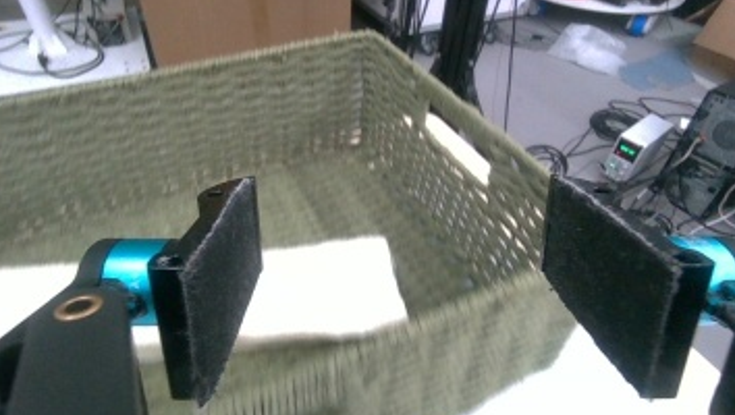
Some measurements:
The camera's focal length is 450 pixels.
Measured from the camera, the farther of the basket wall @ (229,140) and the towel @ (318,285) is the basket wall.
Point (580,46) sits 2152 mm from the camera.
The range from the camera to point (216,268) is 80 mm.
Along the camera's viewing axis, point (733,181) is 1235 mm out.
Seen from the camera, point (669,169) lies further off than point (212,204) by about 1277 mm.
The range from the camera to point (686,34) is 2376 mm.
